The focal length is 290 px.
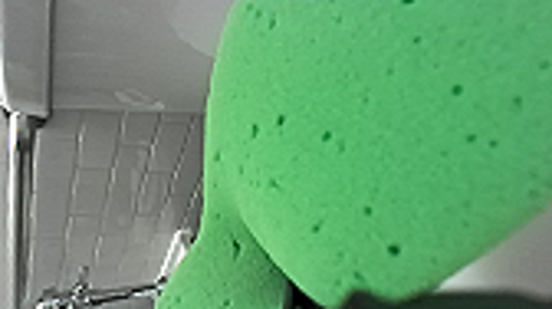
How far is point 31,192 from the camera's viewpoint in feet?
2.122

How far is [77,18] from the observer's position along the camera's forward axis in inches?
14.33

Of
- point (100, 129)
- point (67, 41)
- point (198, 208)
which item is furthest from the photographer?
point (198, 208)

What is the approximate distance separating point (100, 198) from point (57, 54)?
46.0 centimetres

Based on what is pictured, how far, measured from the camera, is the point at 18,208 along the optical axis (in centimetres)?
62.4

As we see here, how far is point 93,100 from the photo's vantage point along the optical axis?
0.440 meters

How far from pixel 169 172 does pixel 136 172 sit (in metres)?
0.082

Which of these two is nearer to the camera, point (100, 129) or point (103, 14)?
point (103, 14)

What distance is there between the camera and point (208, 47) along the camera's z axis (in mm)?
467

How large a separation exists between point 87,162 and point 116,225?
23.8 centimetres

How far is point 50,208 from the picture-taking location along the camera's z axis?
2.285 ft

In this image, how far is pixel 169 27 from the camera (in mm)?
425

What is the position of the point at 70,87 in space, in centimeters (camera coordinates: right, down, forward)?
(-28.5, -10.1, 41.1)

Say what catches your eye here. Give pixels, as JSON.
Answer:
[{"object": "sponge", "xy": [379, 139]}]

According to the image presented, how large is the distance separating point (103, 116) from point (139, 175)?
0.189 m

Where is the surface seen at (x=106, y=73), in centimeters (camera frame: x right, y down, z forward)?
(-23.9, -12.3, 42.3)

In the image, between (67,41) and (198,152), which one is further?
(198,152)

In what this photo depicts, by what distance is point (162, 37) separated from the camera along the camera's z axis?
429 millimetres
